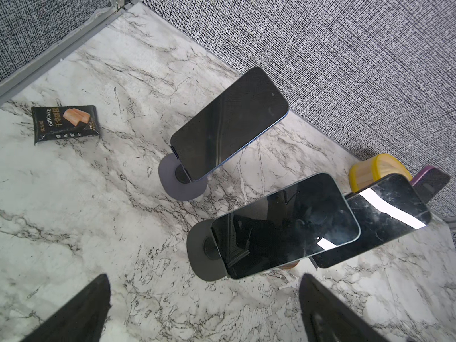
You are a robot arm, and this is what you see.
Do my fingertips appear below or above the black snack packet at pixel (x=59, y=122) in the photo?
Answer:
Below
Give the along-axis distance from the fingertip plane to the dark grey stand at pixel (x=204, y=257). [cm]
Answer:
~13.7 centimetres
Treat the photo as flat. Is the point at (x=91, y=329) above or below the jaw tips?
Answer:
Below
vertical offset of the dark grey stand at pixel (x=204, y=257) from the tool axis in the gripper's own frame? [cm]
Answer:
Down 14.0 centimetres
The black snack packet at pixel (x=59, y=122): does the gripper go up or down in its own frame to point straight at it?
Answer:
Up
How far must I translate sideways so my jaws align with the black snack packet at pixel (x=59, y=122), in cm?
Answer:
Left 18.7 centimetres
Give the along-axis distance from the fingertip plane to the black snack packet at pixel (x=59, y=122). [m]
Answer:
~0.192 metres
